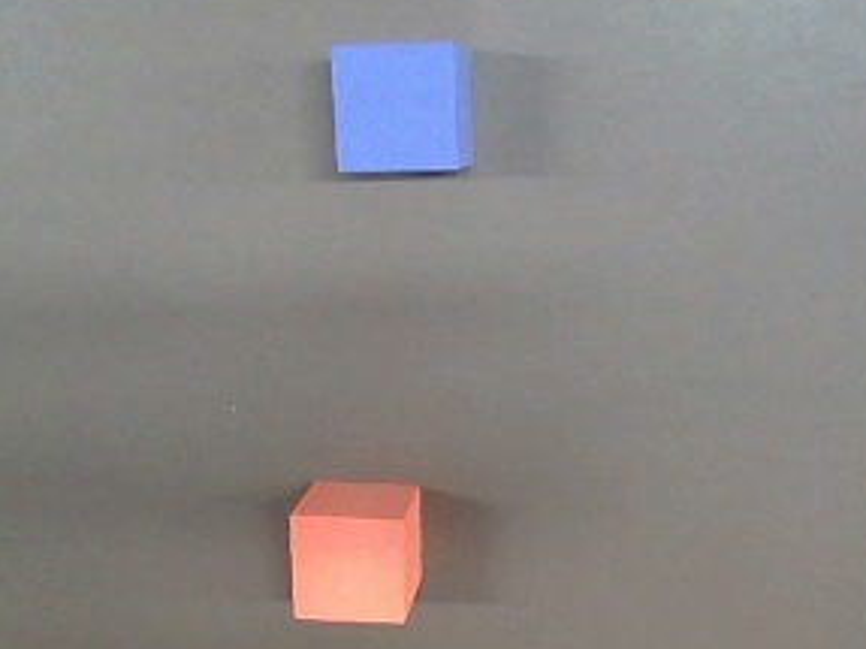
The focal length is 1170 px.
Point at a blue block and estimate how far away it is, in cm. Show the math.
Pixel: (399, 95)
Edges: (336, 108), (472, 108)
Size in the image = 472 - 336 = 136 px
Actual size: about 6.5 cm
Depth = focal length * actual size / size in the image = 1170 * 6.5 / 136 = 55.9 cm
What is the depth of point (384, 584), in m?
0.63
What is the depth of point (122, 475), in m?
0.69
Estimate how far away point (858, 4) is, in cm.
58.5
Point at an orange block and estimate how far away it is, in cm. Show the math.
Pixel: (354, 532)
Edges: (356, 484), (356, 620)
Size in the image = 620 - 484 = 136 px
Actual size: about 7.5 cm
Depth = focal length * actual size / size in the image = 1170 * 7.5 / 136 = 64.5 cm
